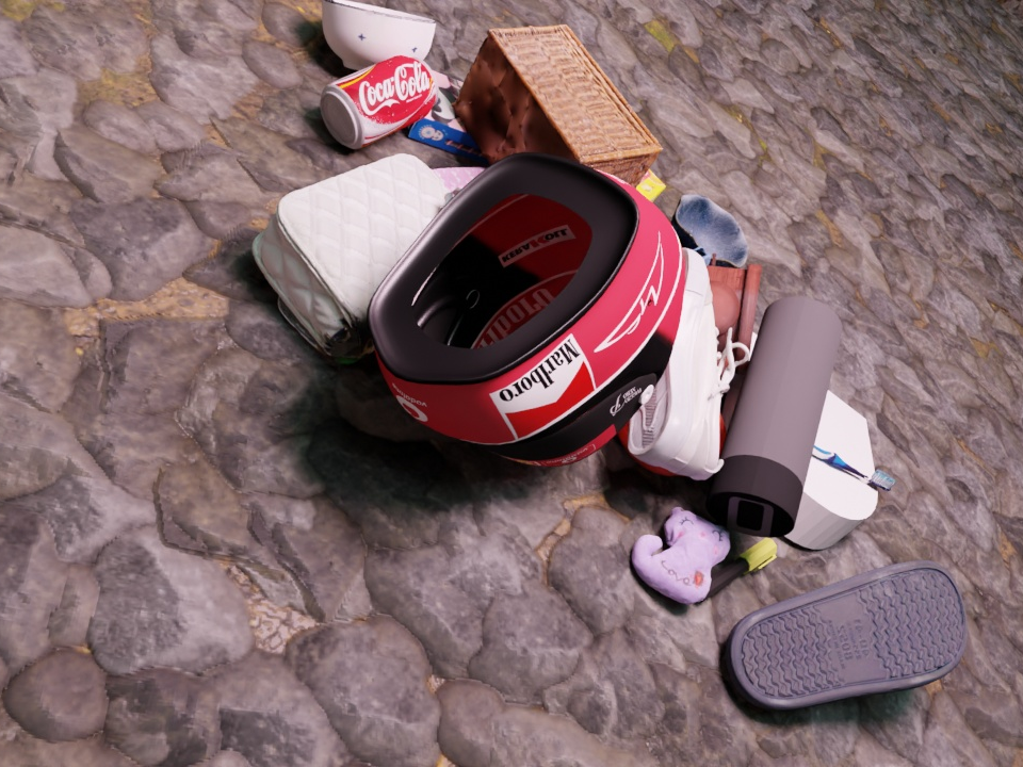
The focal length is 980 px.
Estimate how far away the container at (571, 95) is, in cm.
100.2
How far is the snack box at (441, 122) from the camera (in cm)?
106.2
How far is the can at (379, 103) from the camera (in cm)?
94.7
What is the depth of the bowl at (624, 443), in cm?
94.8
